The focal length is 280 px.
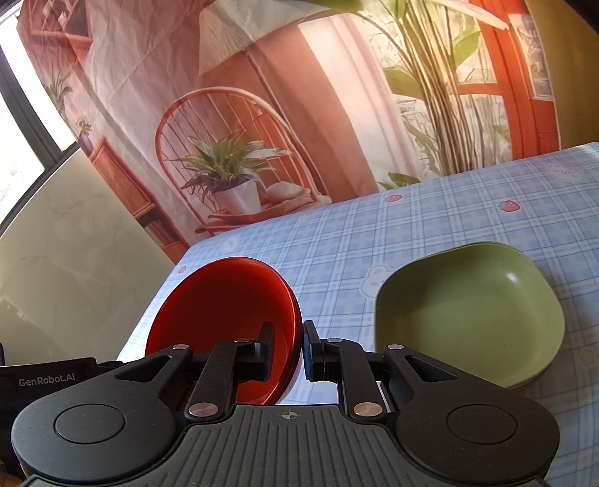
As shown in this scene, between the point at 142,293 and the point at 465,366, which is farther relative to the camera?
the point at 142,293

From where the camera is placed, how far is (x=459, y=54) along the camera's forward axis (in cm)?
28.1

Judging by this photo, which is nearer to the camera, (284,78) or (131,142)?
(284,78)

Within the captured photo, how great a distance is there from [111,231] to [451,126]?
1209 millimetres

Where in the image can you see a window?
[23, 124]

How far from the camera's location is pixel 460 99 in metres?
0.336

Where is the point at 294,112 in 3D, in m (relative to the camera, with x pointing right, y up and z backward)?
(0.018, 0.284, -0.479)

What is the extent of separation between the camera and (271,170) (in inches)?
23.69

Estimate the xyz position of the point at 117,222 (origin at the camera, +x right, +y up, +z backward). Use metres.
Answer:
(-0.710, 0.169, -1.037)

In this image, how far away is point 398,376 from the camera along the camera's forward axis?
0.238 ft

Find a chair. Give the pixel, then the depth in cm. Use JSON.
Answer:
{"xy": [232, 169], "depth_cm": 63.3}

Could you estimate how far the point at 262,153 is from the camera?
1.882 ft

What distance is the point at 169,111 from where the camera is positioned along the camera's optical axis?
21.98 inches

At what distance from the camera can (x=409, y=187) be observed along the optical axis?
1.365ft

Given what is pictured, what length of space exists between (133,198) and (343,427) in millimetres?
1024

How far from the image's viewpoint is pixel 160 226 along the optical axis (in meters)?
0.937

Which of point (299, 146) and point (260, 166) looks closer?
point (299, 146)

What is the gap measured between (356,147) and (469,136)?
22.0 centimetres

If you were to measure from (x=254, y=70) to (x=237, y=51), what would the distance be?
5.2cm
